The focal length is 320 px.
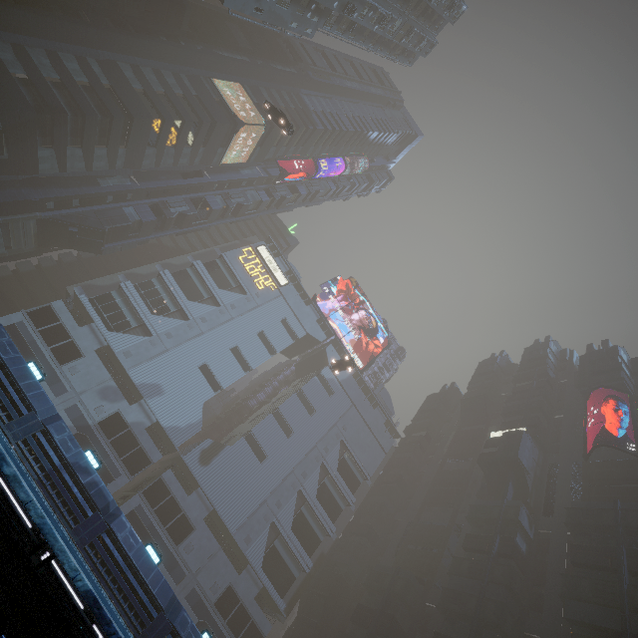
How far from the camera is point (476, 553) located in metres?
39.3

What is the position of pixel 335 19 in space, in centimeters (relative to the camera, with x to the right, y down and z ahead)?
(222, -4041, 4303)

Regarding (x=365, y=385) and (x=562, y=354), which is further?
(x=562, y=354)

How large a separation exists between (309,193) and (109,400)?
57862mm

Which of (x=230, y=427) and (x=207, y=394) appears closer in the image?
(x=207, y=394)

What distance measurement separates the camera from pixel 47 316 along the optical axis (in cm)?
3950

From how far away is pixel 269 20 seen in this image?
3750cm

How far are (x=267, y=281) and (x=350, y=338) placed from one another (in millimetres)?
21853

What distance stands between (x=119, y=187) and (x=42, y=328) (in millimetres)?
20487

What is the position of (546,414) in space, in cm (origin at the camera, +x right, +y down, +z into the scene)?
(3972, 1660, 5562)

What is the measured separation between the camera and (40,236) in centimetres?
4188

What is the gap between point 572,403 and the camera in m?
57.5

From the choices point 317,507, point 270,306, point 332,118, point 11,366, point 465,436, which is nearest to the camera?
point 11,366

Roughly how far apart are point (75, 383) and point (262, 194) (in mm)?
45238

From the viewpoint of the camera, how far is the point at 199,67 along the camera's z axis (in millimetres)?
47688

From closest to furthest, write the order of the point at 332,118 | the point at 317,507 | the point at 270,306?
the point at 317,507 < the point at 270,306 < the point at 332,118

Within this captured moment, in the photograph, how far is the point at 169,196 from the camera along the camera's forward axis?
1991 inches

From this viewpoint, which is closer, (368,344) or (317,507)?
(317,507)

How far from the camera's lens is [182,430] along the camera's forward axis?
4338cm

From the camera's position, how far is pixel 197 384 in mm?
46938

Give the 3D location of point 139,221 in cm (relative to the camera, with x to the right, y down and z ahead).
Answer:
(-2653, -1433, 4703)

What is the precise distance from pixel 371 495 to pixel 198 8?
288ft

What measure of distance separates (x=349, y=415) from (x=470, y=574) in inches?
1161
